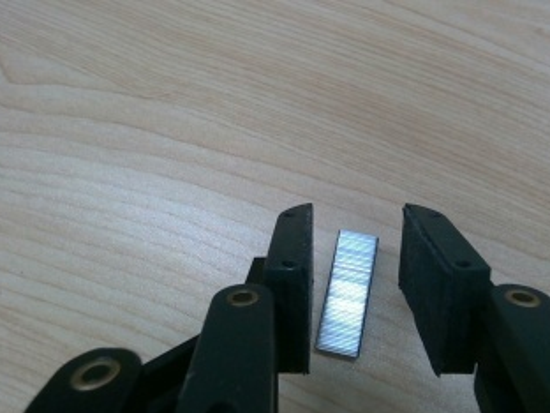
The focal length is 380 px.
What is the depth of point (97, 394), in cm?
5.2
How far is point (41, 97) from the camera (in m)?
0.148
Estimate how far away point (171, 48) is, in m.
0.157
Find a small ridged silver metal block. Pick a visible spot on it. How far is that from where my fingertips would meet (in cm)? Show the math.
Where the fingertips would meet: at (355, 233), depth ≈ 11.2 cm
Small ridged silver metal block: at (346, 304), depth ≈ 11.0 cm
Ahead = object depth - fingertip depth = 11.0 - 11.2 = -0.2 cm
Right of the fingertips ≈ -0.3 cm
Down from the fingertips ≈ 2.0 cm
Total distance = √(ahead² + right² + down²) = √((-0.2)² + (-0.3)² + 2.0²) = 2.0 cm
